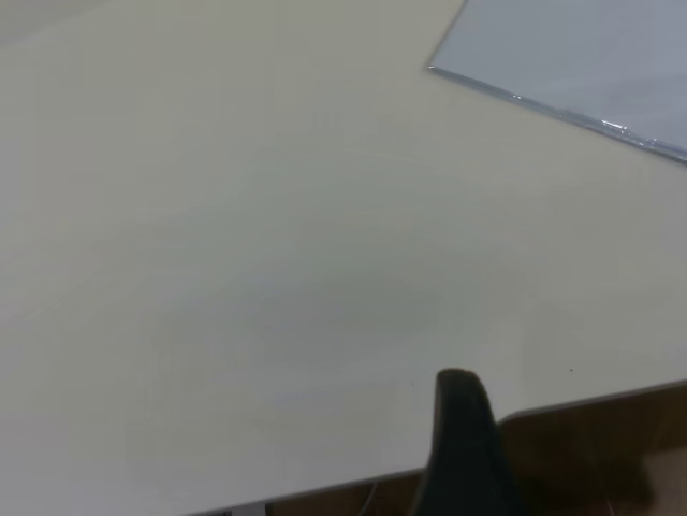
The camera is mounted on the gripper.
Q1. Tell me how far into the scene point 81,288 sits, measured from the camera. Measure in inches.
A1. 20 inches

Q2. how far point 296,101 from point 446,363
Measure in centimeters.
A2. 27 centimeters

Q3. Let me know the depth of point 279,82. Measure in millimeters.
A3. 596 millimeters

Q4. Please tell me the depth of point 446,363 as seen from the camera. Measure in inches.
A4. 19 inches

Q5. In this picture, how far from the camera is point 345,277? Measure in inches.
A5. 20 inches

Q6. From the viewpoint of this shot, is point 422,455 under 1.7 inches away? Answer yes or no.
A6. No

